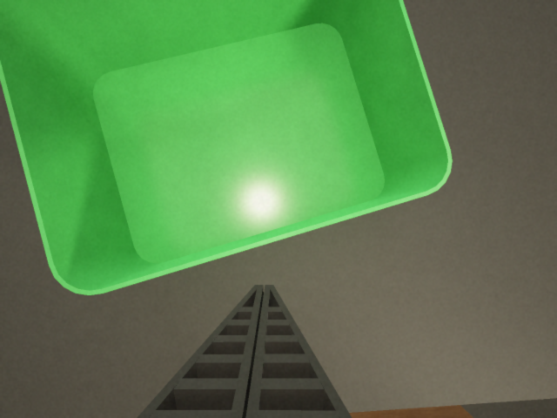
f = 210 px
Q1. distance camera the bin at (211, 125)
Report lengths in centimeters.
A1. 23.0

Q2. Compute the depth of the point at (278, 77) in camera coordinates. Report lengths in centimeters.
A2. 23.7

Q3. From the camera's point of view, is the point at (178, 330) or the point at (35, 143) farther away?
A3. point at (178, 330)

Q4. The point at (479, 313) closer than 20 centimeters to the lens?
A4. no

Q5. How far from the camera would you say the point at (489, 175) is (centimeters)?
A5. 24.9

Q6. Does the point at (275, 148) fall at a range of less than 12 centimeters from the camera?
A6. no

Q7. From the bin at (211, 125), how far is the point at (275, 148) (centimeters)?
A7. 7.3

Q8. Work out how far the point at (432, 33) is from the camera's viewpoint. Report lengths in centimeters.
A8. 25.3

